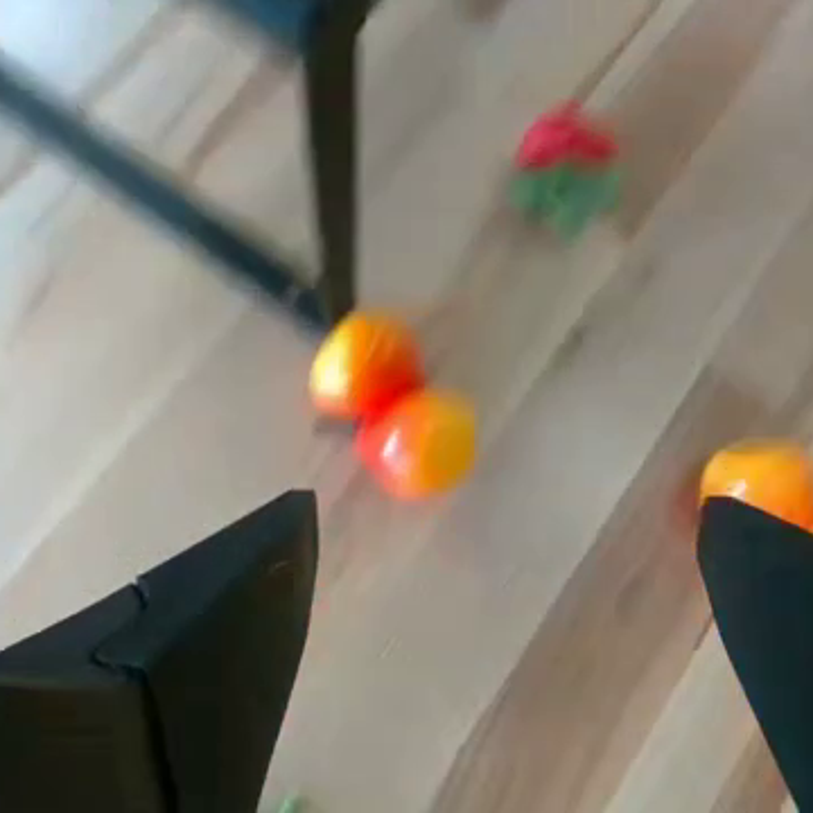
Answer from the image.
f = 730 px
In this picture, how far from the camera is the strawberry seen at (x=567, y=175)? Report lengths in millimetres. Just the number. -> 235
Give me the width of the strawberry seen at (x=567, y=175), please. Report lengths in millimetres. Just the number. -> 36
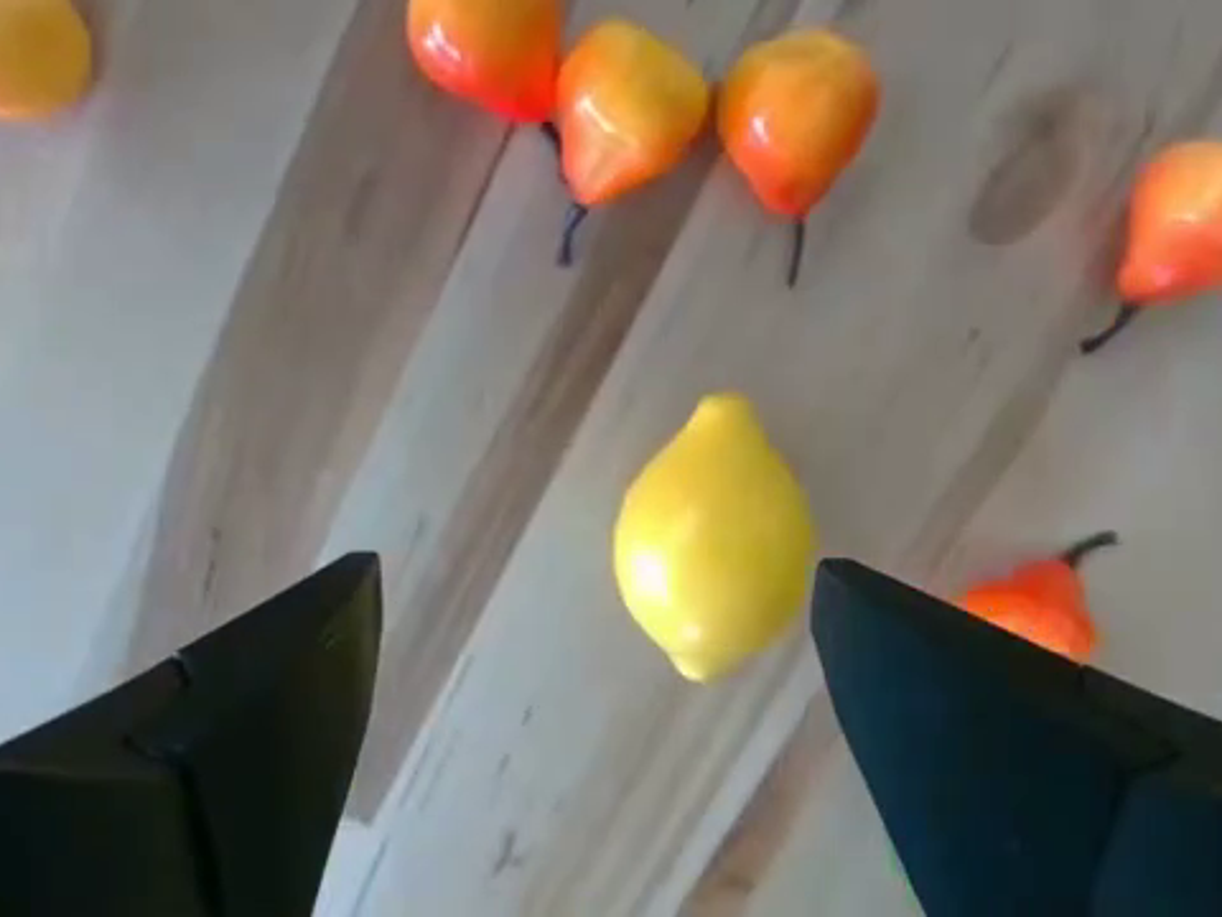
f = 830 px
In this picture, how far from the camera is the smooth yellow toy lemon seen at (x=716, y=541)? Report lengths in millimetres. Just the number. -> 170
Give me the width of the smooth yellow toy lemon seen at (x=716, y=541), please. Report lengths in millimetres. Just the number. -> 46
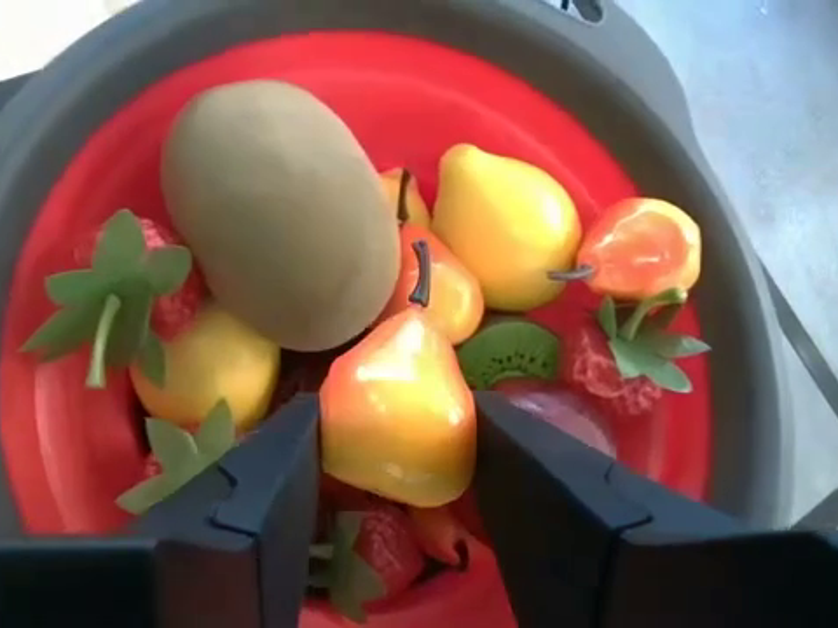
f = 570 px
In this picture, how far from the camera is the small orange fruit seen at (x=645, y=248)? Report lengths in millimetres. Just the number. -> 150
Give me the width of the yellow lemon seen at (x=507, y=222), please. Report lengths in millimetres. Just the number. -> 42
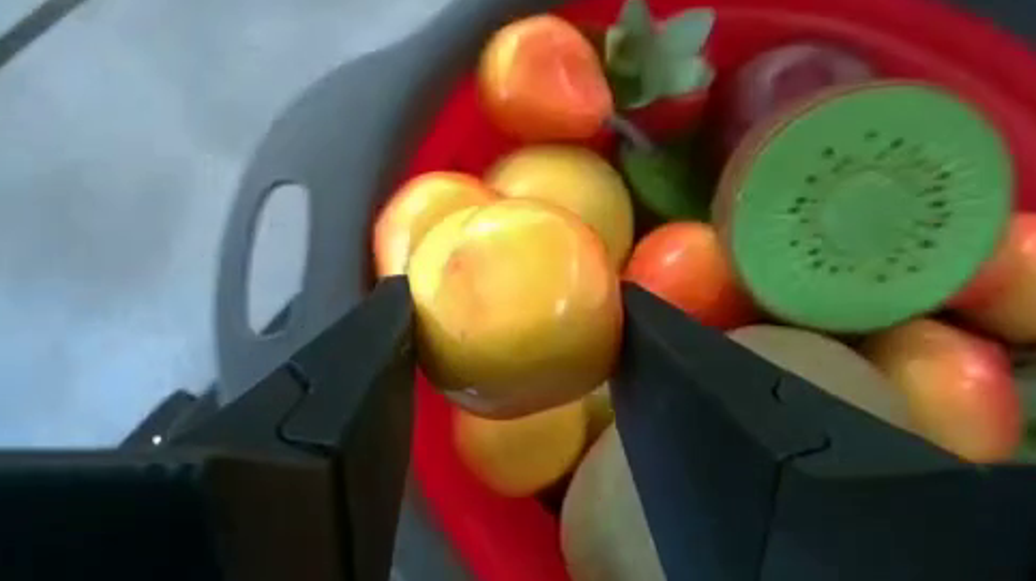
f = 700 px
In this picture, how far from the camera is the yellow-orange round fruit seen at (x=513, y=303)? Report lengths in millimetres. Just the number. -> 90
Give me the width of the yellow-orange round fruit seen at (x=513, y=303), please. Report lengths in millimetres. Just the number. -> 27
